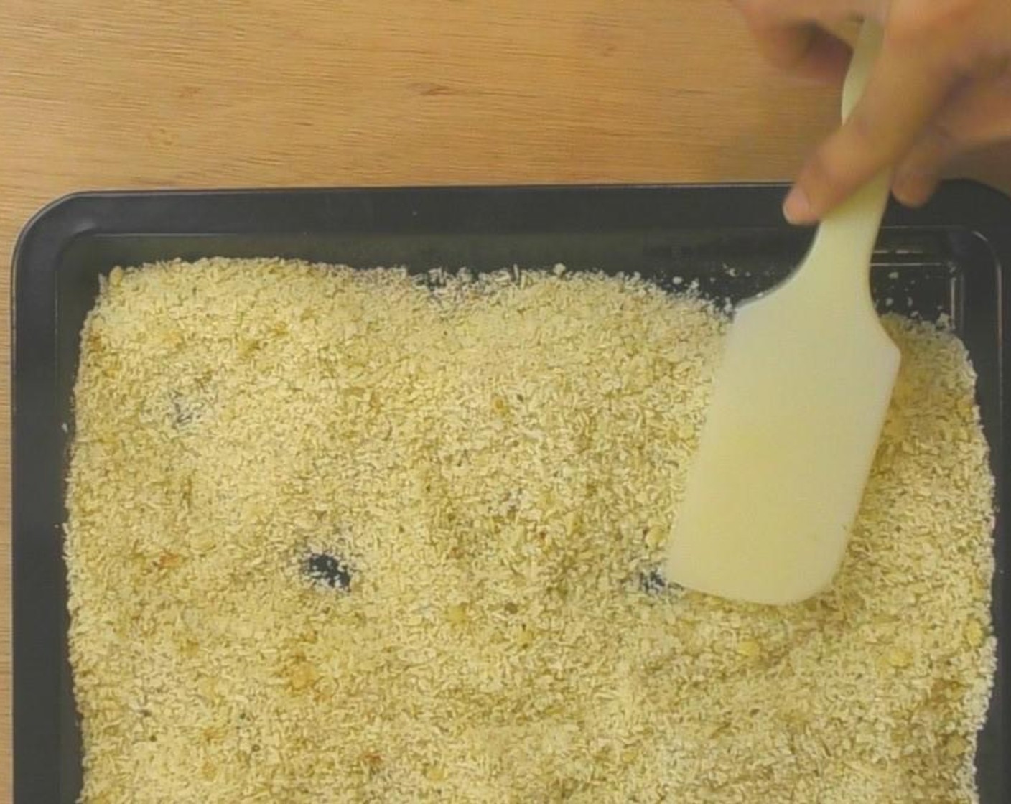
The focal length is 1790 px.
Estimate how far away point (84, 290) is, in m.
0.627
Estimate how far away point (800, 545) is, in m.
0.592
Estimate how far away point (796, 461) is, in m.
0.591
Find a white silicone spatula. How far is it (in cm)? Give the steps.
Location: (792, 413)
Endpoints: (743, 600), (877, 25)
Size in the image = √((877 − 743)² + (600 − 25)²) = 590 px
Real size ≈ 19.5 cm
Depth = focal length × real size ÷ size in the image = 1790 × 19.5 ÷ 590 = 59.2 cm
